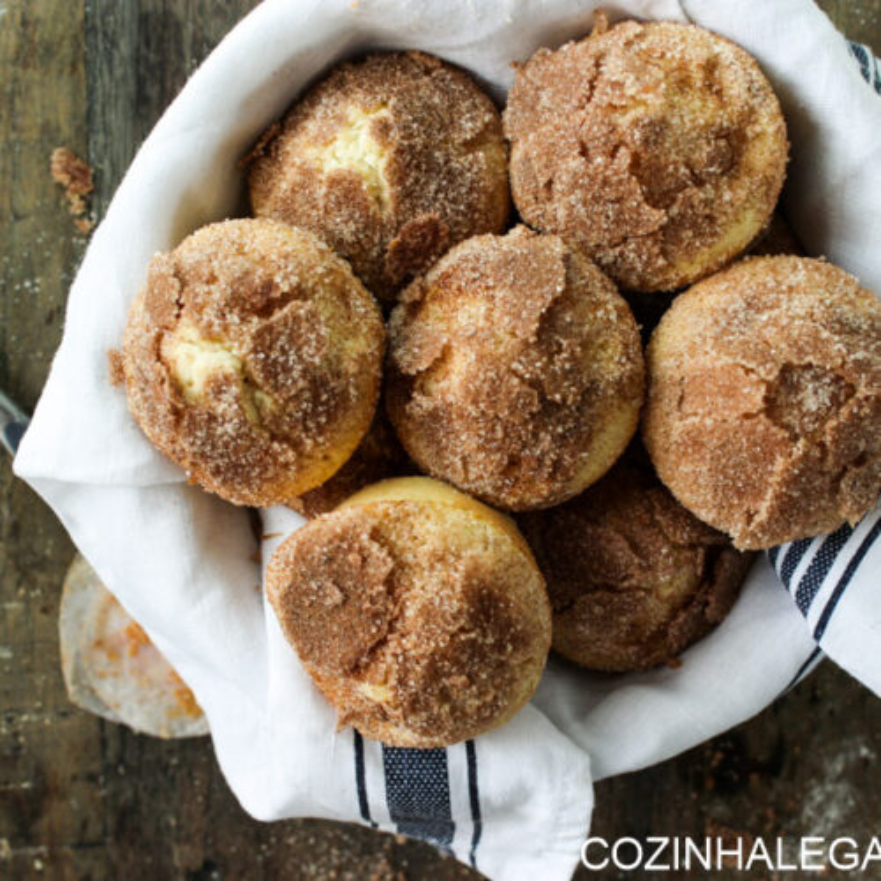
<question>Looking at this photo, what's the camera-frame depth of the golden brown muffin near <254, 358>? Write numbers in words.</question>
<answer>Thirty-two centimetres.</answer>
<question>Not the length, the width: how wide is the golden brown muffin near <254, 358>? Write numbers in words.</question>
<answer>Seven centimetres.</answer>
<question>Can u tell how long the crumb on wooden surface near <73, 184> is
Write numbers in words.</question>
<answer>Three centimetres.</answer>
